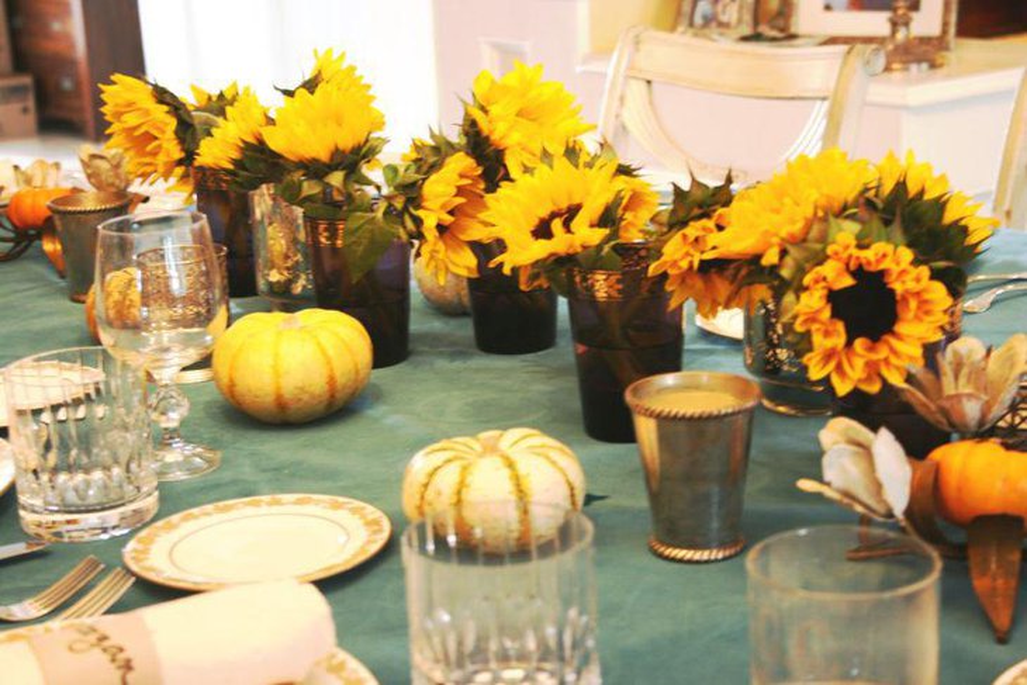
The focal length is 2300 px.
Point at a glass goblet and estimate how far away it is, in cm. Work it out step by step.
Position in the image: (161, 315)
Edges: (149, 214), (180, 478)
Apparent size = √((180 − 149)² + (478 − 214)²) = 266 px
True size ≈ 18.3 cm
Depth = focal length × true size / apparent size = 2300 × 18.3 / 266 = 158.2 cm
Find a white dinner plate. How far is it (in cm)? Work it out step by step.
Position in the image: (258, 540)
Edges: (123, 554), (390, 526)
Apparent size = √((390 − 123)² + (554 − 526)²) = 268 px
True size ≈ 16.4 cm
Depth = focal length × true size / apparent size = 2300 × 16.4 / 268 = 140.7 cm
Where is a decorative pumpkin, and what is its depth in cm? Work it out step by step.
Position in the image: (495, 485)
Edges: (403, 485), (584, 487)
Apparent size = √((584 − 403)² + (487 − 485)²) = 181 px
True size ≈ 10.6 cm
Depth = focal length × true size / apparent size = 2300 × 10.6 / 181 = 134.7 cm
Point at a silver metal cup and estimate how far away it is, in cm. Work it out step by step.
Position in the image: (694, 460)
Edges: (691, 372), (698, 561)
Apparent size = √((698 − 691)² + (561 − 372)²) = 189 px
True size ≈ 11.1 cm
Depth = focal length × true size / apparent size = 2300 × 11.1 / 189 = 135.1 cm
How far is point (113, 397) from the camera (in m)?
1.468
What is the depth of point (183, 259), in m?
1.574
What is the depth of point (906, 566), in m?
1.085
